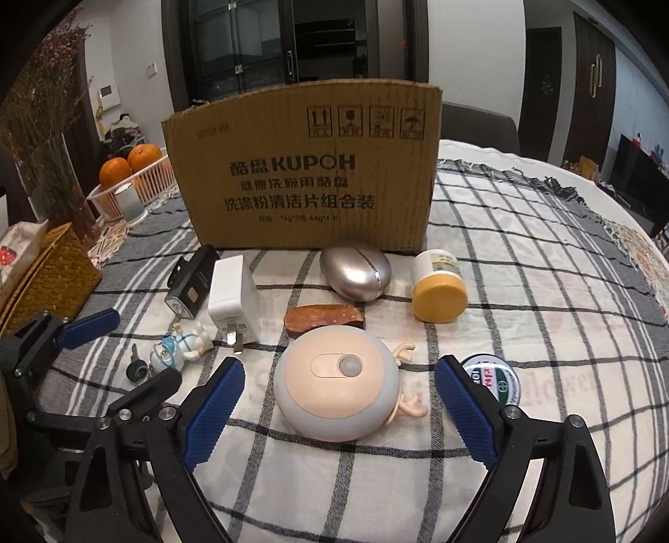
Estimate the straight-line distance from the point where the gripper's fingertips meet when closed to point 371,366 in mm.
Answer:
16

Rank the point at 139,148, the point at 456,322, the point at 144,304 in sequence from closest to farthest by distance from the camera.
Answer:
the point at 456,322
the point at 144,304
the point at 139,148

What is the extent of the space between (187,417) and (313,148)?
0.575 feet

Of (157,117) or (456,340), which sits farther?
(157,117)

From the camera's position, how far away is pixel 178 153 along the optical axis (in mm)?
168

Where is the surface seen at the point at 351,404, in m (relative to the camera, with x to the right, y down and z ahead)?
(0.006, 0.055, 0.114)

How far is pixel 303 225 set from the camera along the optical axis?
0.714ft

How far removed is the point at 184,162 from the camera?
0.175 m

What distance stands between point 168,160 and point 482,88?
149.9 centimetres

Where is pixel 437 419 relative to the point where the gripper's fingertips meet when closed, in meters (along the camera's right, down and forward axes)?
(0.058, 0.041, 0.001)

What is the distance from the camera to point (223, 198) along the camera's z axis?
20.3 centimetres

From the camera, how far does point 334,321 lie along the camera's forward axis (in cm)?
17.5

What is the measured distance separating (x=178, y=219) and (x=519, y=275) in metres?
0.437

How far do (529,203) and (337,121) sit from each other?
351 mm

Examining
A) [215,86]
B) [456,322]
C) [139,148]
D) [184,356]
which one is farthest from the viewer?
[215,86]

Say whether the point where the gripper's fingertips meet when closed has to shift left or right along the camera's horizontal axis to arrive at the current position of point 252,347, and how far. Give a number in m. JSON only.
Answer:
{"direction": "left", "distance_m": 0.062}

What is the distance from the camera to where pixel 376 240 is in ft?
0.724

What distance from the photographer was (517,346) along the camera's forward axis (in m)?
0.157

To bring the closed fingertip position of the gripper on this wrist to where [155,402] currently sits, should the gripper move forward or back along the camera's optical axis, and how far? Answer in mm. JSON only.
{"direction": "back", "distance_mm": 29}

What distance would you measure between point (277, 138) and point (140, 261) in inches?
9.50

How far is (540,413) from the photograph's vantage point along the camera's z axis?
118 mm

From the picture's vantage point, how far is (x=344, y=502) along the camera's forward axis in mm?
101

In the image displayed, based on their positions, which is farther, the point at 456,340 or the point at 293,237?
the point at 293,237

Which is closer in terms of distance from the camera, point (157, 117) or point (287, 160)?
point (287, 160)

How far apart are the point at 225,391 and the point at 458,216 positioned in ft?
0.970

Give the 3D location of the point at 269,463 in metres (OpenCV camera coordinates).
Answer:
(-0.039, 0.099, 0.117)

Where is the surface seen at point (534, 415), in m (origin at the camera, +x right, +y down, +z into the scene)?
(0.130, 0.085, 0.118)
